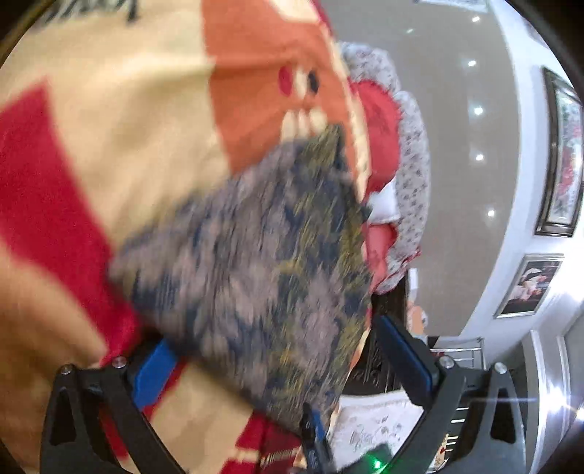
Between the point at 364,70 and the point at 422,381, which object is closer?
the point at 422,381

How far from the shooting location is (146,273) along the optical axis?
0.07 metres

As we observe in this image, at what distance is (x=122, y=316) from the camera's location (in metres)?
0.07

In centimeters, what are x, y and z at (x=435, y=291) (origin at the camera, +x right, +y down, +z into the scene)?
(131.1, 36.0, 155.9)

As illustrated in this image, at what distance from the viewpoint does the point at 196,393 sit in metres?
0.10

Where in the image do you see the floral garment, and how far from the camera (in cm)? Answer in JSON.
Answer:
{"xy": [263, 263], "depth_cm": 14.0}

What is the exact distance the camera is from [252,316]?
0.13 m

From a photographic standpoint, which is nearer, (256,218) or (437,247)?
(256,218)

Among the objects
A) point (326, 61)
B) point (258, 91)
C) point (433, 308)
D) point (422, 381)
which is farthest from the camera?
point (433, 308)

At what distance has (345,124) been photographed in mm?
273

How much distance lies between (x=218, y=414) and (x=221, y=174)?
156mm

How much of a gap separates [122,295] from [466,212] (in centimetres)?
158.5

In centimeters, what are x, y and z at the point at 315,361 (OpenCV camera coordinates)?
(3.6, 12.4, 22.2)

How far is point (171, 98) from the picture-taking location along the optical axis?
0.07m

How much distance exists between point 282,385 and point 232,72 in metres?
0.23

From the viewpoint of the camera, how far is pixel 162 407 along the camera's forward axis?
8.1 cm

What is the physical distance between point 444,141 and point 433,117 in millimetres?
143

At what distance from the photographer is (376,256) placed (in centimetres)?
100.7
